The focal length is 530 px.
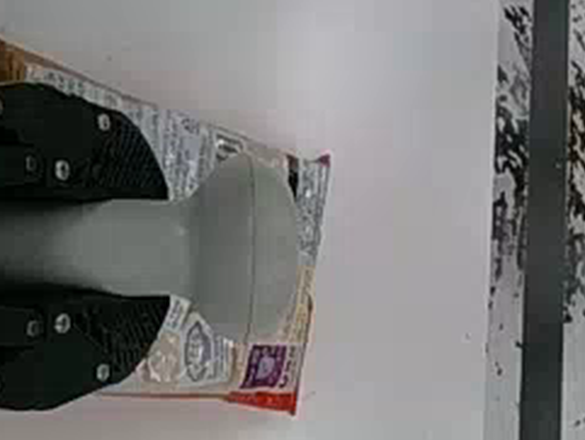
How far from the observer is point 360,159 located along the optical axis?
0.42 meters

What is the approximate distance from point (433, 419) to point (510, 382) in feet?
5.17

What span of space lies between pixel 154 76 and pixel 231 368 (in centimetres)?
17.7

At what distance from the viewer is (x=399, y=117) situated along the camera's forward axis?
0.46 meters

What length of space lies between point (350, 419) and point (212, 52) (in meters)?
0.28

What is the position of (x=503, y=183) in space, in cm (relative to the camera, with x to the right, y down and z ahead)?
(78.5, -13.6, 190.9)

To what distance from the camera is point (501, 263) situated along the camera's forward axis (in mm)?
1851

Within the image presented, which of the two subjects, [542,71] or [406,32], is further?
[542,71]

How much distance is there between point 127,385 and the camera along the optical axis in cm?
24.5

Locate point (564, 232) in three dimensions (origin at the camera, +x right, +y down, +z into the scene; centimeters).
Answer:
(116.2, 5.1, 216.4)

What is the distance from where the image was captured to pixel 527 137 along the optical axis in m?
2.05

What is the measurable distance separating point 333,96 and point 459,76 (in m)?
0.18

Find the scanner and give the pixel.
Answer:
(248, 246)

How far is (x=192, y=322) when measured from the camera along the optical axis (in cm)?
26.2

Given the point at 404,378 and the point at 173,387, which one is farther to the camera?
the point at 404,378

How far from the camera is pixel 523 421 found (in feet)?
6.03

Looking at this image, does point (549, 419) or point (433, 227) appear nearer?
point (433, 227)

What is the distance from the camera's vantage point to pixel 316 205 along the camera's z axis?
0.33 m
